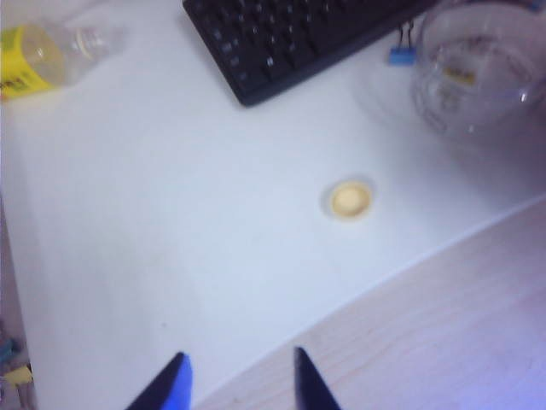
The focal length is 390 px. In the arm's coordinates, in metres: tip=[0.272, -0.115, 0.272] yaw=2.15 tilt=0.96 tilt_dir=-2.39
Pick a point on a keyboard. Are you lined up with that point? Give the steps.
Keyboard: at (268, 44)
Where the gripper would land, going straight down: (341, 381)
Error right in the picture ~ -0.045 m
Error up in the picture ~ 0.283 m
Picture right, in the arm's axes = (cos(yaw), sin(yaw)) = (cos(2.15), sin(2.15)) = (-0.547, 0.837)
Picture up, in the arm's axes = (-sin(yaw), cos(yaw)) = (-0.837, -0.547)
Move = error right * picture right + error up * picture up = -0.045 * (-0.547, 0.837) + 0.283 * (-0.837, -0.547) = (-0.212, -0.192) m
Target = tip + move = (0.272, -0.115) + (-0.212, -0.192) = (0.060, -0.307) m
Length of the move = sqrt((-0.212)**2 + (-0.192)**2) = 0.286 m
Lined up (within 0.02 m)? 0.286 >= 0.02, so no
